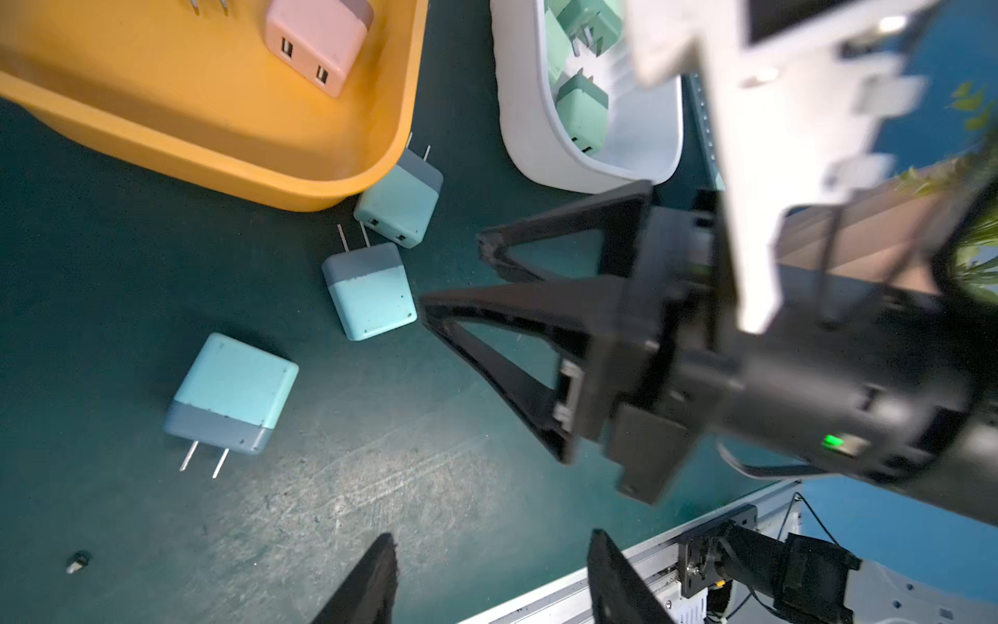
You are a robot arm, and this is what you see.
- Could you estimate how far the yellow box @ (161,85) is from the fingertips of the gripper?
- about 23.2 cm
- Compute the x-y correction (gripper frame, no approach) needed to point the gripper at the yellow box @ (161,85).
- 15.5 cm left and 11.1 cm up
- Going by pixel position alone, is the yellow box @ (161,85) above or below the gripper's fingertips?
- above
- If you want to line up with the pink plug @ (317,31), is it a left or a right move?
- left
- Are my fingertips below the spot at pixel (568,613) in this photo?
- no
